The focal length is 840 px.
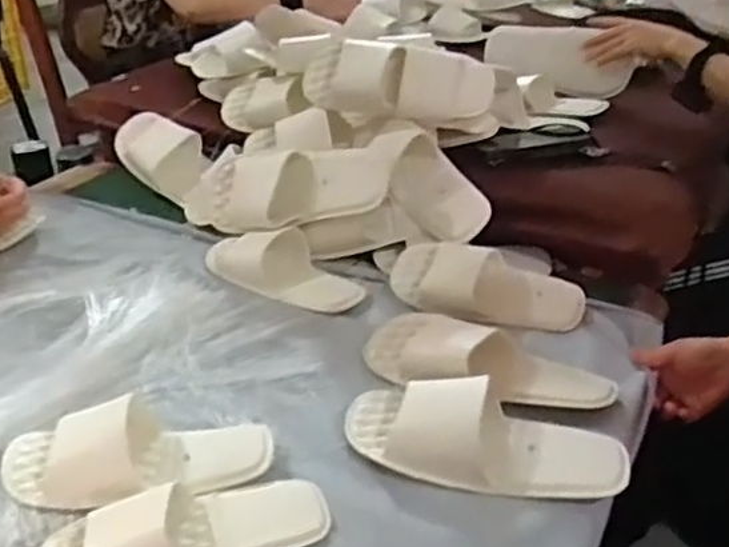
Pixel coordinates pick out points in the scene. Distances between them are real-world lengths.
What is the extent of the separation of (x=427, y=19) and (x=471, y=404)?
0.967 m

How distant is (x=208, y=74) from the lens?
1.270 m

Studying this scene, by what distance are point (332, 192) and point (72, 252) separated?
1.124 ft

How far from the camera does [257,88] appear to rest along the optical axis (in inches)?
45.99

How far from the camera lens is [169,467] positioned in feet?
2.519

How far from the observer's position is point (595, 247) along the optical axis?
0.999m

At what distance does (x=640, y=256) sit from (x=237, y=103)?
58.7 centimetres

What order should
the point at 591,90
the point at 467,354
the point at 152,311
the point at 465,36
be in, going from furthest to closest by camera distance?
the point at 465,36 → the point at 591,90 → the point at 152,311 → the point at 467,354

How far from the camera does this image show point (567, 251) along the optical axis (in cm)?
102.9

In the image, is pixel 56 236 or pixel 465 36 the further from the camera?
pixel 465 36

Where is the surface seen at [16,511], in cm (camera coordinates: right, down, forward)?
(-28.9, 19.8, 73.5)

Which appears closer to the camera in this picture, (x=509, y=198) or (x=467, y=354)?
(x=467, y=354)

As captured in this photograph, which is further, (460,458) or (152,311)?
(152,311)

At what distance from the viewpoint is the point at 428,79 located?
107.7 centimetres

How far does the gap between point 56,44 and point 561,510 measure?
1.494m

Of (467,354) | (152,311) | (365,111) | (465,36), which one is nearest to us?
(467,354)

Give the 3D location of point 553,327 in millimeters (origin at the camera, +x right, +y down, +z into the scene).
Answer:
(214, 61, 930)

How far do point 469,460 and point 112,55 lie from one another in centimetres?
129.2

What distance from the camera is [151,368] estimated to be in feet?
2.920

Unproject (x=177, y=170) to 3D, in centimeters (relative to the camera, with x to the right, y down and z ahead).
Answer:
(-25.8, -14.4, 119.0)

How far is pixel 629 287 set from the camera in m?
0.978

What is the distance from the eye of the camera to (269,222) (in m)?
1.028

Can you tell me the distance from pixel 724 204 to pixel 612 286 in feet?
1.442
